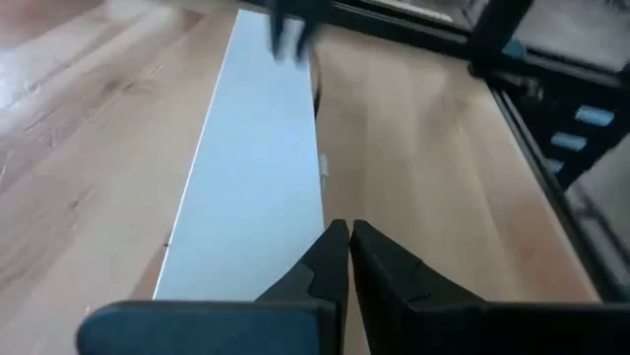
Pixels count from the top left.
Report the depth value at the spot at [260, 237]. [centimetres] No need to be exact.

approximately 13 centimetres

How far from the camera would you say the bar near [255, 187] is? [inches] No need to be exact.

approximately 6 inches

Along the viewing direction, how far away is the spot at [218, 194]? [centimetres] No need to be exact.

approximately 14 centimetres

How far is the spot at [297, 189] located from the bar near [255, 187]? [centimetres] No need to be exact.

approximately 2 centimetres

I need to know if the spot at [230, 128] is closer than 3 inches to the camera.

no

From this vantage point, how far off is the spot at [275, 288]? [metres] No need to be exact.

approximately 0.06 metres

